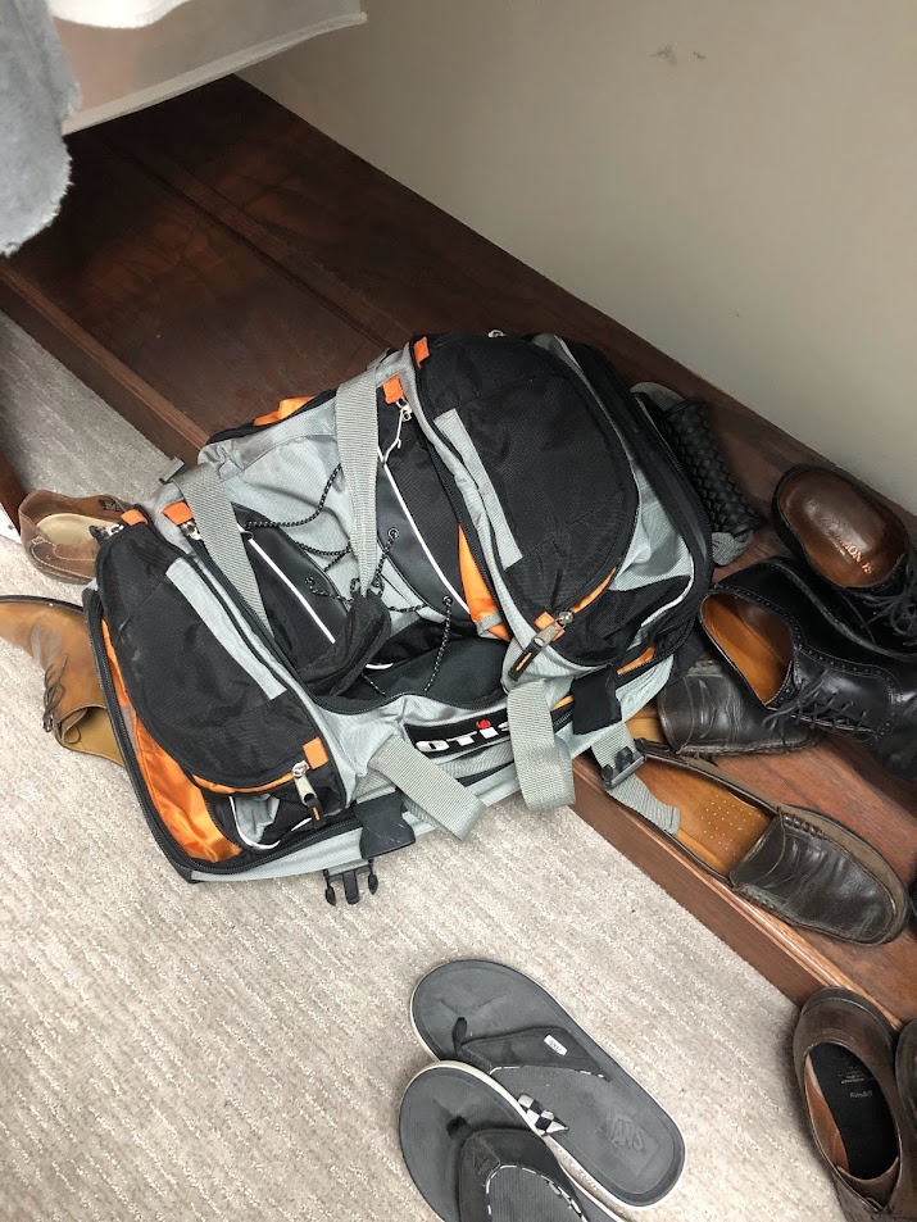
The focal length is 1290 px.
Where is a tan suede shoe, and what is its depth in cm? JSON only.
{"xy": [64, 532], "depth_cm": 121.0}
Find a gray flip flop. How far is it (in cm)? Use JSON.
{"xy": [552, 1077], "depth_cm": 107.7}
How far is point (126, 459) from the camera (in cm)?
130.7
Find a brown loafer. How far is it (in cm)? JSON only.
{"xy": [777, 852], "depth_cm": 105.0}
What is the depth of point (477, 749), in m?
1.068
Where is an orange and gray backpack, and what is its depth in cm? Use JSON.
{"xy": [399, 609], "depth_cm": 104.1}
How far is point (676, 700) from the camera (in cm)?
109.2
